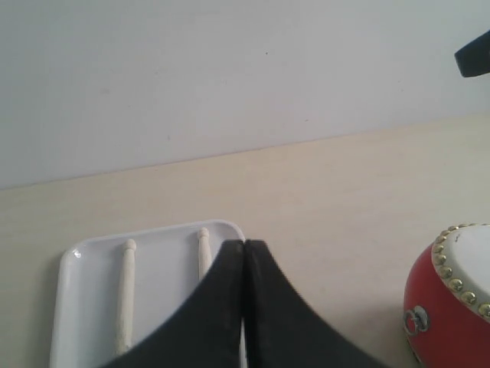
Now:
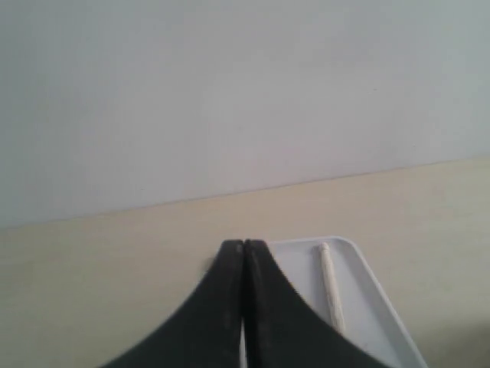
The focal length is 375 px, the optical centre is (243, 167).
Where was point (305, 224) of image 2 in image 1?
[184, 207]
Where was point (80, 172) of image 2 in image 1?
out of view
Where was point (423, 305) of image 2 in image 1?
[306, 291]
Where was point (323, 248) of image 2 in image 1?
[202, 235]
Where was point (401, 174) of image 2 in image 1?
[290, 150]
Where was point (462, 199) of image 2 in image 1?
[347, 174]
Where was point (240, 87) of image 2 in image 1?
[97, 39]
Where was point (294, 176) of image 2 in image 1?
[175, 153]
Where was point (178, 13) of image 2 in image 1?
out of view
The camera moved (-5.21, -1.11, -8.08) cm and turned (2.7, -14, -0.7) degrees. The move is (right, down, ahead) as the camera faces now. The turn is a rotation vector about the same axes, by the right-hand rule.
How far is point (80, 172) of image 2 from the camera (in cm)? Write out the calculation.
In image 1: out of view, so can't triangulate
Estimated depth: about 59.8 cm
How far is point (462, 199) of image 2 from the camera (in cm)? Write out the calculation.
In image 1: (347, 174)
Lens distortion: small
With the camera's turn undone = (347, 174) rotated by (-2.7, 14, 0.7) degrees = (455, 196)
Shift in x = 455 - 462 = -7 px, too small to triangulate
Estimated depth: about 63.7 cm
